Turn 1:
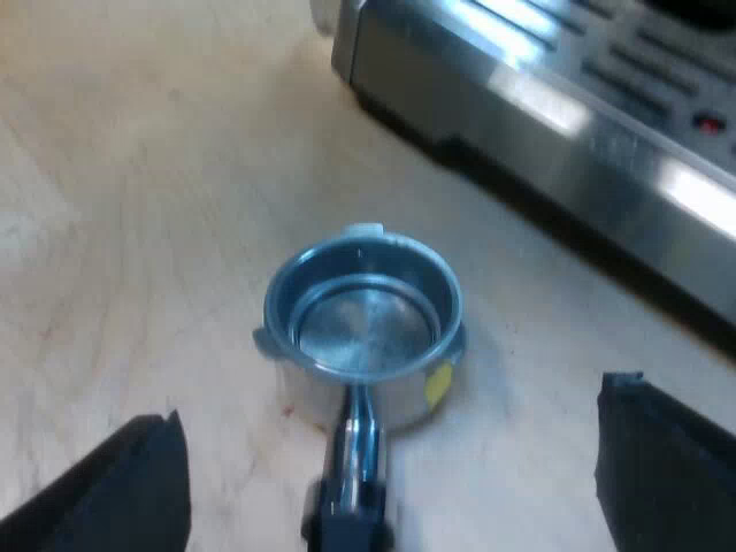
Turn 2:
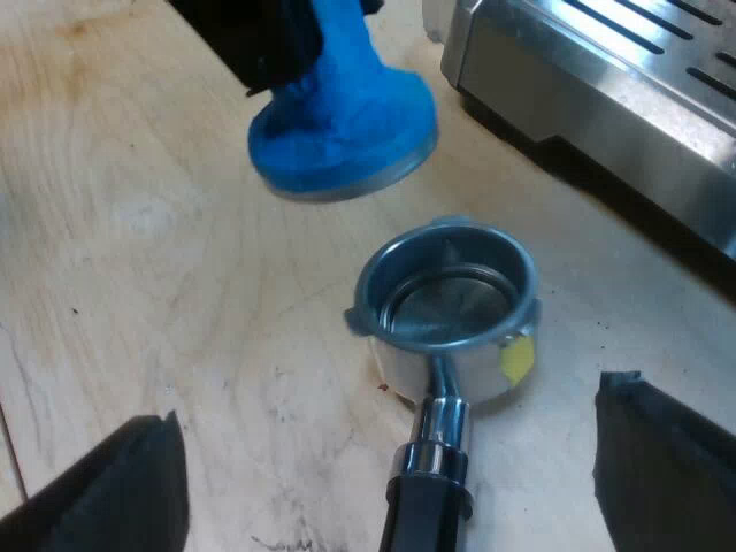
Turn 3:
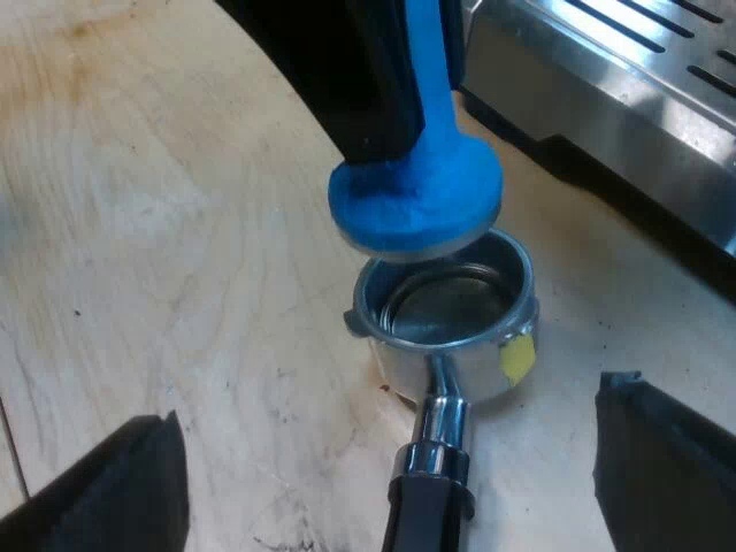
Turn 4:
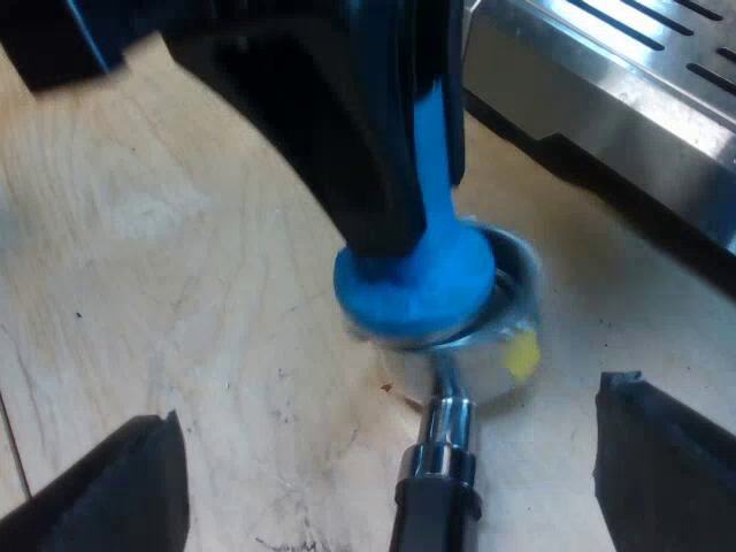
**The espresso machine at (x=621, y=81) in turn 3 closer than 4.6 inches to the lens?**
nope

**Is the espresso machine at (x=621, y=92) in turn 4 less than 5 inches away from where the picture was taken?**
nope

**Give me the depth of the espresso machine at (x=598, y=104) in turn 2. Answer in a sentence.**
Looking through the camera, the espresso machine at (x=598, y=104) in turn 2 is about 10.5 inches away.

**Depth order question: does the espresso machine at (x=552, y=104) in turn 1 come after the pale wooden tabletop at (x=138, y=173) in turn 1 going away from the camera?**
nope

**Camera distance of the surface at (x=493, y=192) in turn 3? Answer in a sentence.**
From where the picture was taken, the surface at (x=493, y=192) in turn 3 is about 7.6 inches away.

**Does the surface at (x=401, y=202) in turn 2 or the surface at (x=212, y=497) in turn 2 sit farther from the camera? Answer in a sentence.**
Of the surface at (x=401, y=202) in turn 2 and the surface at (x=212, y=497) in turn 2, the one with the larger depth is the surface at (x=401, y=202) in turn 2.

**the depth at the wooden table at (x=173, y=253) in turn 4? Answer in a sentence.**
Measured from the camera, the wooden table at (x=173, y=253) in turn 4 is 12.1 inches away.

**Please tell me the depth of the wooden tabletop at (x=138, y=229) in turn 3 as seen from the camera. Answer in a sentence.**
As far as I can tell, the wooden tabletop at (x=138, y=229) in turn 3 is 12.5 inches from the camera.

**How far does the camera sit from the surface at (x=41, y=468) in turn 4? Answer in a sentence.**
The surface at (x=41, y=468) in turn 4 is at a depth of 9.7 inches.

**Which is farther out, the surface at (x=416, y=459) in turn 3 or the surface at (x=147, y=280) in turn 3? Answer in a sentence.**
When the surface at (x=416, y=459) in turn 3 and the surface at (x=147, y=280) in turn 3 are compared by camera distance, the farther is the surface at (x=147, y=280) in turn 3.

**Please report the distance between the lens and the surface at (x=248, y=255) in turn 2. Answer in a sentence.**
The distance between the camera and the surface at (x=248, y=255) in turn 2 comes out to 11.8 inches.

